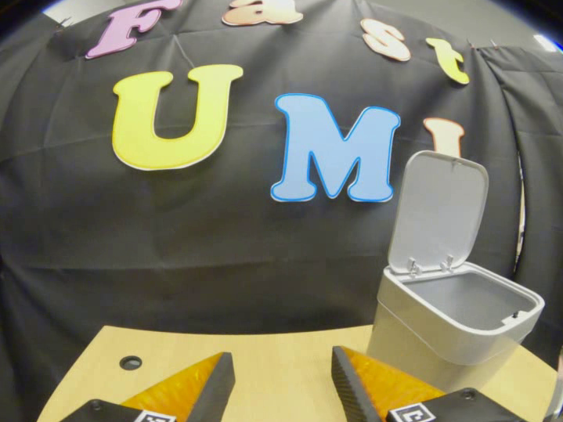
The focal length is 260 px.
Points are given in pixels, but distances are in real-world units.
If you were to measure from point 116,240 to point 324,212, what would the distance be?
19.43 inches

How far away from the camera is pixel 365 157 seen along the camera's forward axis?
567mm

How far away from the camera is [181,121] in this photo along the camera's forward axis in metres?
0.50

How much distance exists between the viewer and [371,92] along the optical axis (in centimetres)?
56.2

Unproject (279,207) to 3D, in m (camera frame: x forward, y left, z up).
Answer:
(0.571, 0.005, 0.009)

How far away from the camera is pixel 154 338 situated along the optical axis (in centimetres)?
43.2

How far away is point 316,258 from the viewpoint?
0.59 m

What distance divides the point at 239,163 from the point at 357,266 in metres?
0.40

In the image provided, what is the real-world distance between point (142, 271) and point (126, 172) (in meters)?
0.26

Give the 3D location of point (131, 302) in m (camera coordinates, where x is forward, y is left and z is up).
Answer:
(0.495, 0.371, -0.243)

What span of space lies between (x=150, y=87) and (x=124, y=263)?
18.88 inches

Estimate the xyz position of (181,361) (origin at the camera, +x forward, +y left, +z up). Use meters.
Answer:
(0.372, 0.195, -0.324)

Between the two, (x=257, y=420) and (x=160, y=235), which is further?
(x=160, y=235)

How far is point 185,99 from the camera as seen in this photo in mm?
497

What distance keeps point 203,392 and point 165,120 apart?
22.42 inches

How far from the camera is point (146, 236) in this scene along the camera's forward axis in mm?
503

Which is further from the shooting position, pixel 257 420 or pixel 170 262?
pixel 170 262

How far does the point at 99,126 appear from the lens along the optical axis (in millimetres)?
448

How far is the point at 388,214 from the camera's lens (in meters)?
0.60

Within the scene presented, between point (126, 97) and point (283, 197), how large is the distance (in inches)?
18.55
